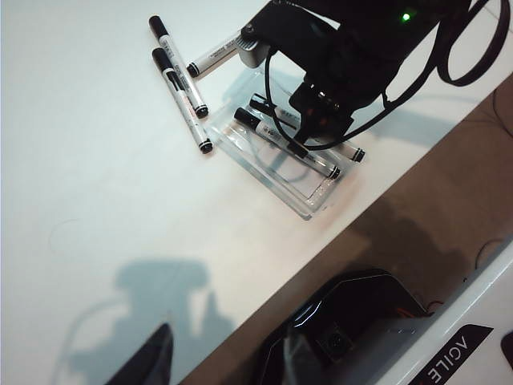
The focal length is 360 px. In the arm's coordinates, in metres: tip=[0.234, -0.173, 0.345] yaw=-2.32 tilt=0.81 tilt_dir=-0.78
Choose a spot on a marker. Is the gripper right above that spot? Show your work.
Marker: pixel (159, 55)
Where the gripper would land: (243, 316)
Error right in the picture ~ -0.115 m
Error up in the picture ~ 0.301 m
Picture right, in the arm's axes = (cos(yaw), sin(yaw)) = (cos(-2.32), sin(-2.32)) = (-0.681, -0.732)
Picture up, in the arm's axes = (-sin(yaw), cos(yaw)) = (0.732, -0.681)
Move = error right * picture right + error up * picture up = -0.115 * (-0.681, -0.732) + 0.301 * (0.732, -0.681) = (0.299, -0.121) m
Target = tip + move = (0.234, -0.173) + (0.299, -0.121) = (0.533, -0.294) m
Distance to move = sqrt(0.299**2 + (-0.121)**2) = 0.323 m
Lined up (within 0.02 m)? 0.323 >= 0.02, so no
